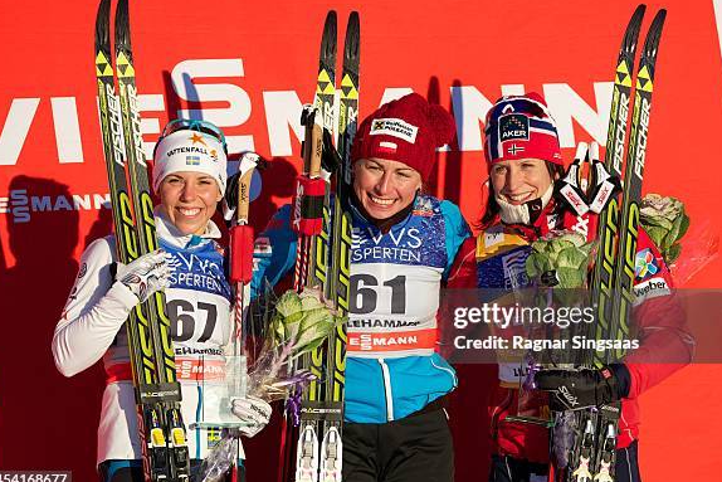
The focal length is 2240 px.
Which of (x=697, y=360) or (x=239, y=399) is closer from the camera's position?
(x=239, y=399)

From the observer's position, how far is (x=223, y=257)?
290 inches

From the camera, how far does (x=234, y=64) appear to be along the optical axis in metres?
9.36

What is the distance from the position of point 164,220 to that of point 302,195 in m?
0.46

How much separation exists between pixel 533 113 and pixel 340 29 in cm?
163

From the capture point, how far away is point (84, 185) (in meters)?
9.36

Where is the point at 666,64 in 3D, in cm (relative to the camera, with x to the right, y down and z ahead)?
(127, -73, 928)

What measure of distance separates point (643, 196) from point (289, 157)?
5.40 feet

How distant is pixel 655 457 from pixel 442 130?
2323mm

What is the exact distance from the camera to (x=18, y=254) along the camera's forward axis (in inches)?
370

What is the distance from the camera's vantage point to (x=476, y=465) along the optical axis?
942 cm

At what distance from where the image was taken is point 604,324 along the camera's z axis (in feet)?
23.8

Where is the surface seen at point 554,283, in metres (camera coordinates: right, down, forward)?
(0.60, 0.13, 6.92)

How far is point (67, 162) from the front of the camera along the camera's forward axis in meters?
9.35

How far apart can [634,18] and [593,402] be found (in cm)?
168

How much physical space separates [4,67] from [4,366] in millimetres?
1250

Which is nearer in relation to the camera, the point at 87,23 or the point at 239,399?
the point at 239,399

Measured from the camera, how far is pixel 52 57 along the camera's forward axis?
30.6ft

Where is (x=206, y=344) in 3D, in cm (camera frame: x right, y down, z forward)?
(-49, 33, 706)

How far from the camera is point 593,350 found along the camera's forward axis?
23.5 feet

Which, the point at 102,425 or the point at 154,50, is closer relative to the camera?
the point at 102,425
